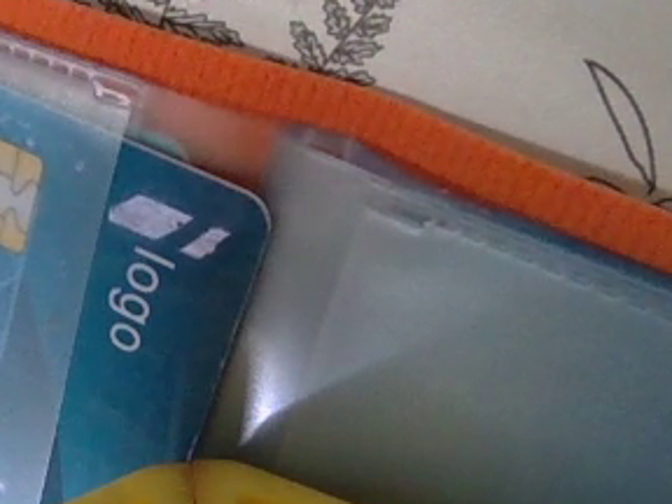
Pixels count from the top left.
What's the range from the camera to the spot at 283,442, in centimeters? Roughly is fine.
roughly 9 centimeters
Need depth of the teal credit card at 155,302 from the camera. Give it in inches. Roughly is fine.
roughly 4 inches
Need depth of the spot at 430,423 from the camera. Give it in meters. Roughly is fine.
roughly 0.09 meters
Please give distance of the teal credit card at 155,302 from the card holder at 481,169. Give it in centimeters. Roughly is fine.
roughly 3 centimeters
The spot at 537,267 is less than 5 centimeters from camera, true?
no
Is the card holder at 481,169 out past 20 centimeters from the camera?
no
